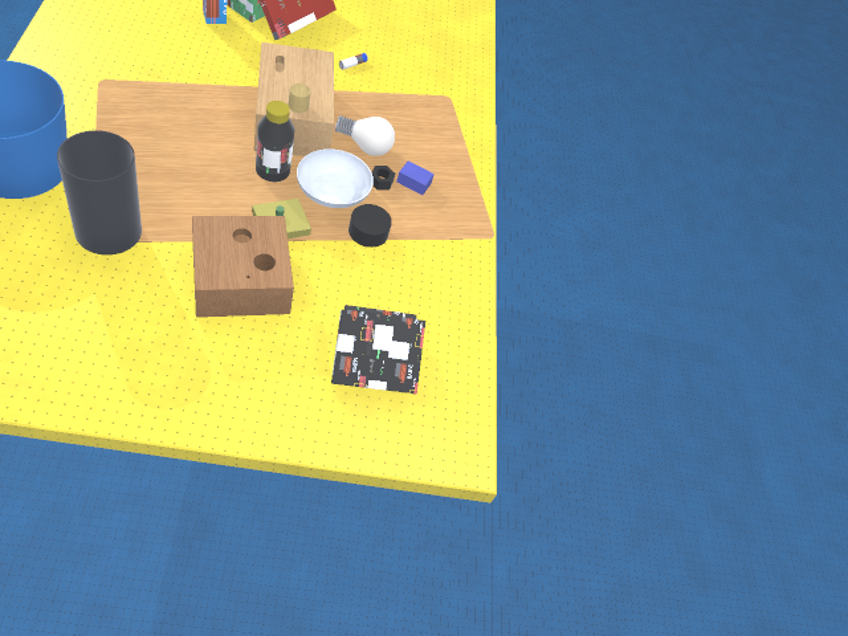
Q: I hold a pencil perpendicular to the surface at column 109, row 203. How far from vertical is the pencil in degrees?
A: About 89°.
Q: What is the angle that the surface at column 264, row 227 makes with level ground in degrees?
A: About 0°.
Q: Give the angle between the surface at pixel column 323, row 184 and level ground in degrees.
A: About 0°.
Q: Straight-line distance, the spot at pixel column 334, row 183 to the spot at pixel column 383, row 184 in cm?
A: About 7 centimetres.
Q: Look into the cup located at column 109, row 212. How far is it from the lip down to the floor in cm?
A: About 12 centimetres.
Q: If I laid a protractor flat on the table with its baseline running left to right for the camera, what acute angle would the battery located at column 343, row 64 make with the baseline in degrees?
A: About 42°.
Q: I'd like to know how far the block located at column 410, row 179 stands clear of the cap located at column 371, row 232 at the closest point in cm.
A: About 8 centimetres.
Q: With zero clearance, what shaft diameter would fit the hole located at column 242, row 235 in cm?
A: About 2 centimetres.
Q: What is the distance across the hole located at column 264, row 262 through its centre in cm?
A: About 3 centimetres.
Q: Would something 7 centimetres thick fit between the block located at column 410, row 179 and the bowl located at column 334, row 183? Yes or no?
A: No.
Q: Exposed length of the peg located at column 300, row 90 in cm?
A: About 3 centimetres.
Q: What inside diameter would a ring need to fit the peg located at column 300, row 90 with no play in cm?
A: About 3 centimetres.
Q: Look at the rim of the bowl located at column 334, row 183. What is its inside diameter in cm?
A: About 10 centimetres.
